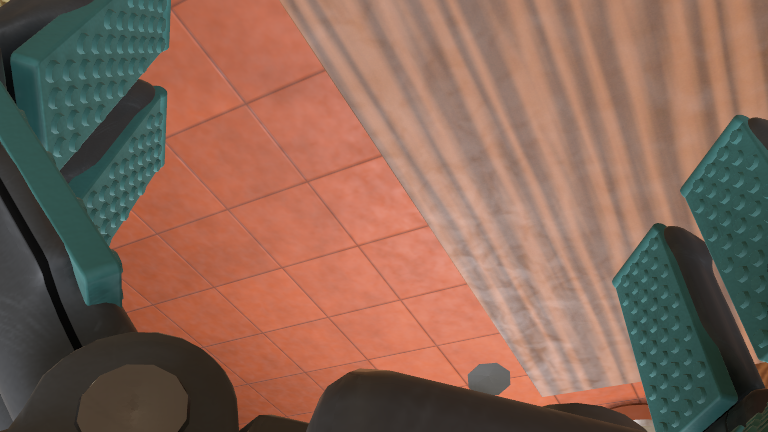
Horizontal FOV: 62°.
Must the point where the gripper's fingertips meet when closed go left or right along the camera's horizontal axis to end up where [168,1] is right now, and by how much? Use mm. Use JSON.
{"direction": "left", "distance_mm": 49}

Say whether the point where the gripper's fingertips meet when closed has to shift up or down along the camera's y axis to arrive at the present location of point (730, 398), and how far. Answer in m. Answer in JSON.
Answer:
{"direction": "down", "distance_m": 0.048}

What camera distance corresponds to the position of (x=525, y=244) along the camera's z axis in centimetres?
86.3

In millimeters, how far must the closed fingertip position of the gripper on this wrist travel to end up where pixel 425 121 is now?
608

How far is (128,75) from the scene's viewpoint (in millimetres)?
110

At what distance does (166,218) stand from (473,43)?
1.884m

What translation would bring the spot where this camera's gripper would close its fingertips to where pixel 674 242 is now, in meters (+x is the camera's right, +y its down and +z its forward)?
(0.054, 0.022, 0.003)

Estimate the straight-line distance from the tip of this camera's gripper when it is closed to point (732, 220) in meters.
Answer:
0.060

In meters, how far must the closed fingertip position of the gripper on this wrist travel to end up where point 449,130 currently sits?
0.615

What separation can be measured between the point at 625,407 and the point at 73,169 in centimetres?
309.6

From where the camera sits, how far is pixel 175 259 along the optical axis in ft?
8.122

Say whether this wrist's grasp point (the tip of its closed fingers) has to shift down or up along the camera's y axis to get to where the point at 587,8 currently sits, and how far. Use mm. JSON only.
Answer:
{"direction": "up", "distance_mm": 186}

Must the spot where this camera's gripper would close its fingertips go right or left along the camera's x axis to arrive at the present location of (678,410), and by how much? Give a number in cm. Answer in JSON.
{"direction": "right", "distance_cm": 4.7}

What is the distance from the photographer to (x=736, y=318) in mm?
926

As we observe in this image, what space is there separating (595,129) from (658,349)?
2.056ft

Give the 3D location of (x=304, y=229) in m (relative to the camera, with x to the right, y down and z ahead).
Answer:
(-0.285, 0.048, 2.274)

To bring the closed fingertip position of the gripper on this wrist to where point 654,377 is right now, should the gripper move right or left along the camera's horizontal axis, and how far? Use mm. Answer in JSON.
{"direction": "right", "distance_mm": 46}

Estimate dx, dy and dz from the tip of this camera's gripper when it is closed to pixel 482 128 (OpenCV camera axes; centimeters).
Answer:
(10.5, -8.5, 59.8)

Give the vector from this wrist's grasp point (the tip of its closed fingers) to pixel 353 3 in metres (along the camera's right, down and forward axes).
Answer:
(-0.040, -0.198, 0.505)

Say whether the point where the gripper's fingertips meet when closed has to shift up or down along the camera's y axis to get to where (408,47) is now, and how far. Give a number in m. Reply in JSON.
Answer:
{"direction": "up", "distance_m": 0.162}
